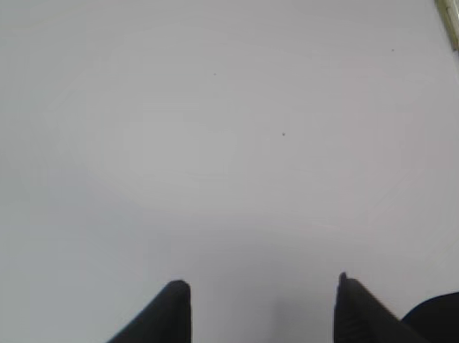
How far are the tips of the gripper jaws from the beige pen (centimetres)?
About 27.2 centimeters
